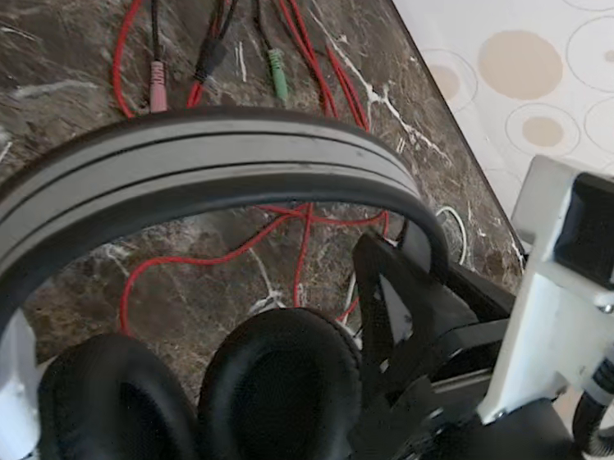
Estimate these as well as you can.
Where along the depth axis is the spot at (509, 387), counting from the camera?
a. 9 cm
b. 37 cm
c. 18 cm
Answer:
c
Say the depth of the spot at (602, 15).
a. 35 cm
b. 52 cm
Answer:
b
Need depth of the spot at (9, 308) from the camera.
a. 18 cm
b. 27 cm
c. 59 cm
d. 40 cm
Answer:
a
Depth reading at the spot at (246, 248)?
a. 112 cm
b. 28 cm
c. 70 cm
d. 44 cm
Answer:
d
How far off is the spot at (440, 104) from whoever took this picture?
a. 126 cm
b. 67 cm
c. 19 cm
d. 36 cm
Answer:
b
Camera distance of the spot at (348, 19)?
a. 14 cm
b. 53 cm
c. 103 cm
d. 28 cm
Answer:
b
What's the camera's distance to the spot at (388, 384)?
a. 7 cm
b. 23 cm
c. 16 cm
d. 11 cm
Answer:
b
